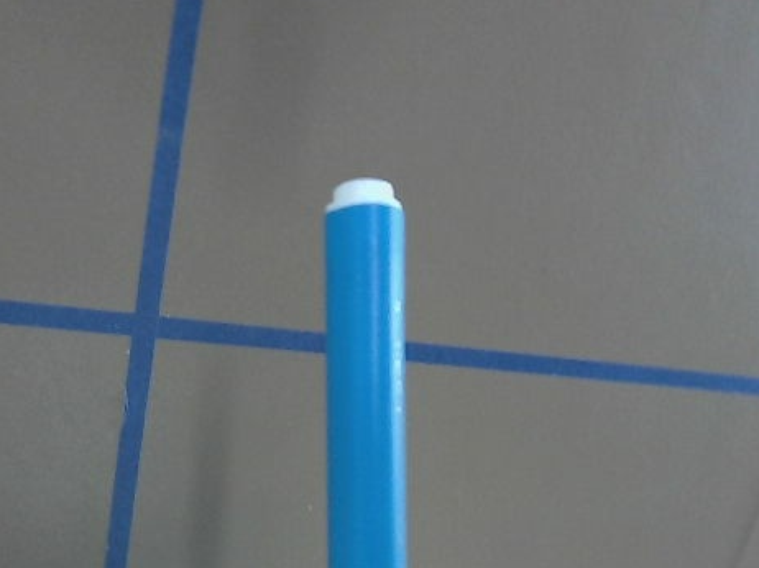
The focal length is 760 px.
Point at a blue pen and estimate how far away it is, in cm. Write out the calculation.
Location: (363, 215)
Edge pixels: (329, 481), (405, 480)
Size in the image = √((405 - 329)² + (481 - 480)²) = 76 px
Physical size ≈ 1.3 cm
Distance = focal length × physical size / size in the image = 760 × 1.3 / 76 = 13.0 cm
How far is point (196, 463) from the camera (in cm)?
35.1
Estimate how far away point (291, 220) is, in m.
0.320
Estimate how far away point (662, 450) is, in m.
0.414
